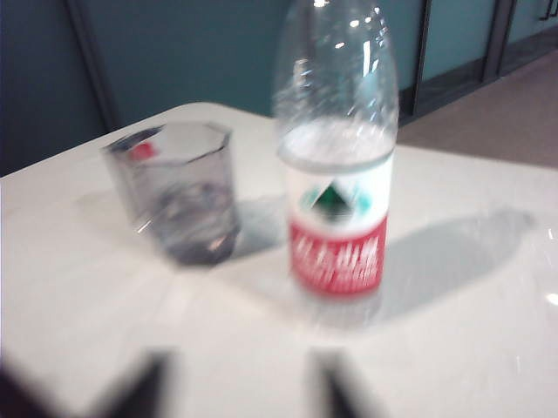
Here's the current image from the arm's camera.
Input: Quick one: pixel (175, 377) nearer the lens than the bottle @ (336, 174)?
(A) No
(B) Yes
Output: A
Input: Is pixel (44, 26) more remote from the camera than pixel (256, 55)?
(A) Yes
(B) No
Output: B
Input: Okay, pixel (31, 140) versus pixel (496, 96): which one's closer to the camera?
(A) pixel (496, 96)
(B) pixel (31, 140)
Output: B
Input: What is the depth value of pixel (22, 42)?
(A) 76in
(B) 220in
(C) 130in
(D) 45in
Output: D
